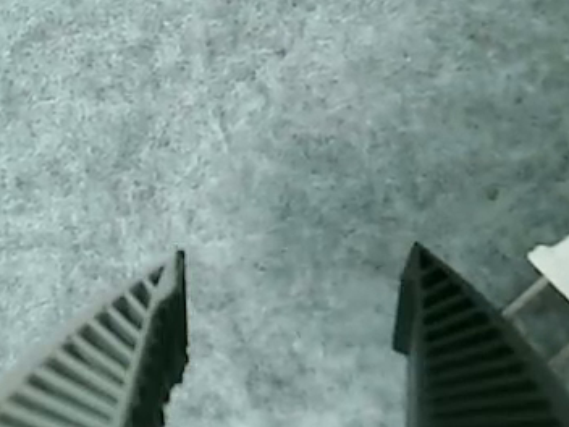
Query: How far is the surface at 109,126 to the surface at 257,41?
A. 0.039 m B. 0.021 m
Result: A
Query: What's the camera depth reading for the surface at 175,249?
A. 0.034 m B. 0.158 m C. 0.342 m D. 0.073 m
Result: B
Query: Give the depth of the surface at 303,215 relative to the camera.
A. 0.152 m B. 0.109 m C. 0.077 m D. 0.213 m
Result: A
